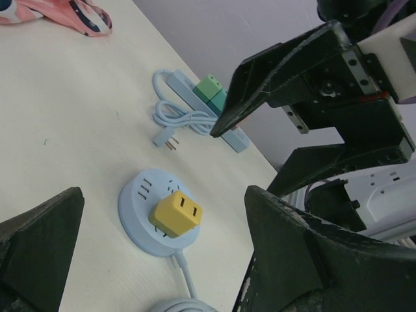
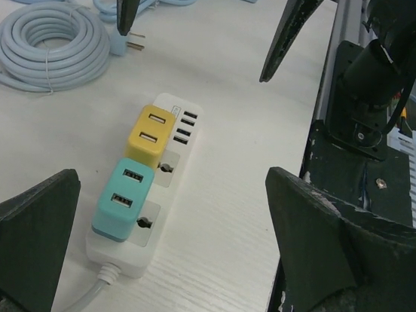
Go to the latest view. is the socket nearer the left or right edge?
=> left
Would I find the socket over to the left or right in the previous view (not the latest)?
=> left
